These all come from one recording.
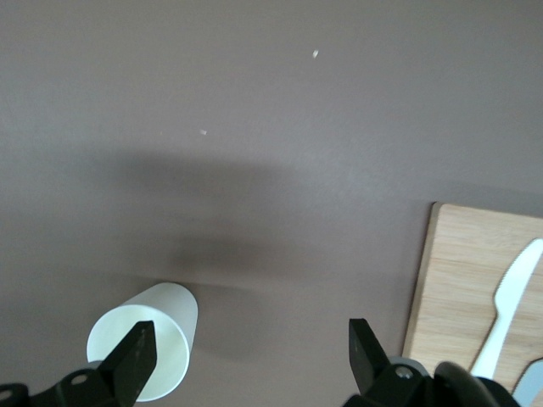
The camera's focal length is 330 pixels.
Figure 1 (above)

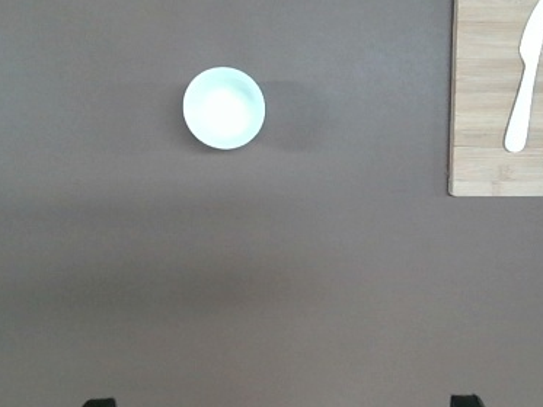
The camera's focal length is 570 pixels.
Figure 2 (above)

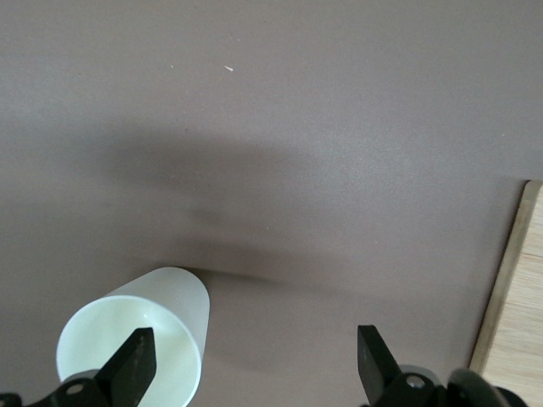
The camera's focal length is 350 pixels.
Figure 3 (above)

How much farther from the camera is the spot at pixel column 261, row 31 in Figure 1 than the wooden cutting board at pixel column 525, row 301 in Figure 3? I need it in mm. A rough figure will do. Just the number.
56

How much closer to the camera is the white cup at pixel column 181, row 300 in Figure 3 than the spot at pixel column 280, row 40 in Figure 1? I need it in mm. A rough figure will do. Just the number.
99

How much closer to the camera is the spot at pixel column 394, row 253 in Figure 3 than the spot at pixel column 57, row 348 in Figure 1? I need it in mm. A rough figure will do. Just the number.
69

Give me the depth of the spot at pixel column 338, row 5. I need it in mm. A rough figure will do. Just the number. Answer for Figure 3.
231

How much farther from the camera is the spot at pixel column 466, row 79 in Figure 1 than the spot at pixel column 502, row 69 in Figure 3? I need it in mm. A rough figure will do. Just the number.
68

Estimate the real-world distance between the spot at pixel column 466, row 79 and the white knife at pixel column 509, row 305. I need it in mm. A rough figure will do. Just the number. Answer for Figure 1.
216

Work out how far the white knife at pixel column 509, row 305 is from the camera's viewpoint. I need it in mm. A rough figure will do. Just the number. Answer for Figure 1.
305

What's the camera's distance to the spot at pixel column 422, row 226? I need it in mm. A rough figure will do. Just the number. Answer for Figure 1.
314

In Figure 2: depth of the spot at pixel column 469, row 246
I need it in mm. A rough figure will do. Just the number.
618

